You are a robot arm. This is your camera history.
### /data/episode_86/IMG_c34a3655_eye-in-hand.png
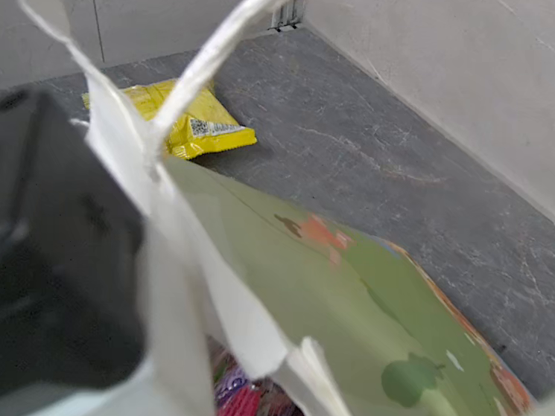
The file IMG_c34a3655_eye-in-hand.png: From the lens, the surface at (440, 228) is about 47.5 cm away.
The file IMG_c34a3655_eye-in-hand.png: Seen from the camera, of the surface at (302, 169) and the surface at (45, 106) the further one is the surface at (302, 169).
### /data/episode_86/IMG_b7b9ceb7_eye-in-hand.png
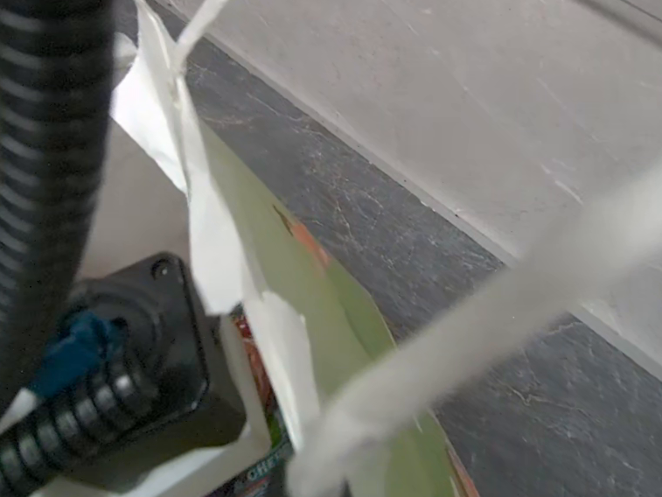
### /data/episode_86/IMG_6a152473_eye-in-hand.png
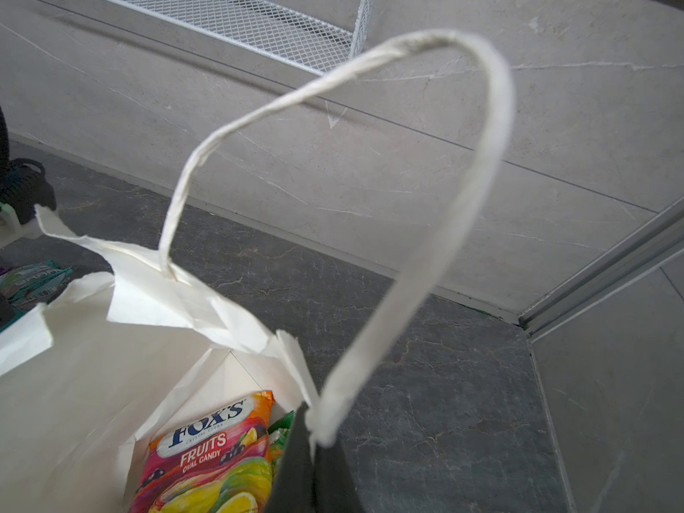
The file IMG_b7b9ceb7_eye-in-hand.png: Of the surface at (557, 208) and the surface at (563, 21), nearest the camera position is the surface at (563, 21).
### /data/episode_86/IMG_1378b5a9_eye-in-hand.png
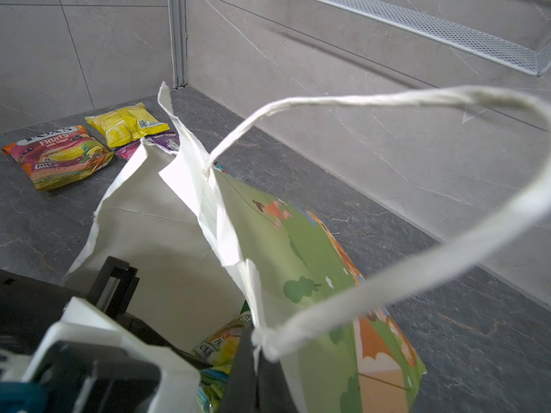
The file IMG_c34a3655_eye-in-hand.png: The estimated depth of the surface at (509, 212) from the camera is 49.7 cm.
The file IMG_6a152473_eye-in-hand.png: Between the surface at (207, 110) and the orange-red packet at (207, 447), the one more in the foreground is the orange-red packet at (207, 447).
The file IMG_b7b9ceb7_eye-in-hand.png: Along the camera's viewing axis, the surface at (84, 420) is 9.5 cm out.
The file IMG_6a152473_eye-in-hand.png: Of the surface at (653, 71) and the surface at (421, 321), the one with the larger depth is the surface at (421, 321).
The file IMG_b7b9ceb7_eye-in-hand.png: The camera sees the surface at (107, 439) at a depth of 9.8 cm.
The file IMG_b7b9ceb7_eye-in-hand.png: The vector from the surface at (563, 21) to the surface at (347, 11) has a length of 20.1 cm.
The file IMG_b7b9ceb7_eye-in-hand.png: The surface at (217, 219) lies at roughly 10.8 cm from the camera.
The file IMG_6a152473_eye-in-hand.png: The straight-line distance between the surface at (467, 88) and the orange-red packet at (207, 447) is 43.4 cm.
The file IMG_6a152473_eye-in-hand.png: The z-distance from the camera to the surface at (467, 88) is 34.2 cm.
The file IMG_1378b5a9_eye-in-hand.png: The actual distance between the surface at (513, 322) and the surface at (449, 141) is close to 30.3 cm.
